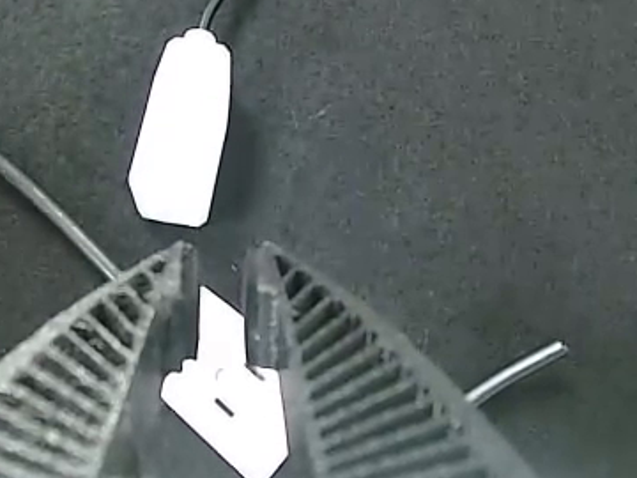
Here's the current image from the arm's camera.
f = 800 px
**Question:** Let me know the depth of the point at [462, 38]. Round it.
**Answer:** 0.26m

**Question:** What's the depth to the point at [372, 254]? Round it.
**Answer:** 0.24m

**Question:** What's the range from the camera to the point at [117, 22]? Round it.
**Answer:** 0.25m

